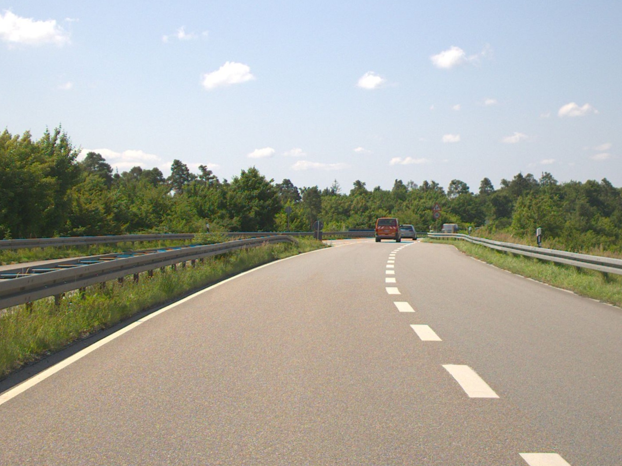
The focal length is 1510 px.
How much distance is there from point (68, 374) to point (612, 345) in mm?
7341

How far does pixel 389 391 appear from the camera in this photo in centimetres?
1344

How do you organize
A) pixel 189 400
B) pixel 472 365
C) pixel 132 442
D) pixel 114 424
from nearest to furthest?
pixel 132 442 → pixel 114 424 → pixel 189 400 → pixel 472 365

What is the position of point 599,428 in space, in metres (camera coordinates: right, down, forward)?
(2.15, 1.45, 11.26)

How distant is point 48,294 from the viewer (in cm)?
1738

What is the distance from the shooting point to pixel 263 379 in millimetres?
14426

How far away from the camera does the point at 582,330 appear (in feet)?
70.2

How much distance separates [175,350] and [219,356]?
29.6 inches

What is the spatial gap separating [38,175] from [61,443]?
167ft

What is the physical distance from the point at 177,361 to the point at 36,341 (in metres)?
1.50

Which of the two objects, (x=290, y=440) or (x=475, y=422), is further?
(x=475, y=422)

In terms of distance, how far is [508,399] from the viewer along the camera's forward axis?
42.3 feet

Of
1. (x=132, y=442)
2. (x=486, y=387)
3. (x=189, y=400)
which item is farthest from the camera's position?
(x=486, y=387)

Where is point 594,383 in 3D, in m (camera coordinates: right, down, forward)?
(2.70, 1.43, 14.37)

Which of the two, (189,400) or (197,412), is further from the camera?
(189,400)

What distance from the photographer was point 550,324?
73.7 feet

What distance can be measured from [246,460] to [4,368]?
5.08m

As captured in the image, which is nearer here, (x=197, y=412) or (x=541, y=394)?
(x=197, y=412)

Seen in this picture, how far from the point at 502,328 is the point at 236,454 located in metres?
11.9

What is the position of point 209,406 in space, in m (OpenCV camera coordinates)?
(-0.82, 1.40, 12.20)

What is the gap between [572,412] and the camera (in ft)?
40.0

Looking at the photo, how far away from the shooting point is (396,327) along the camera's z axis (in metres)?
21.4

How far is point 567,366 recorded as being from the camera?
15960 mm
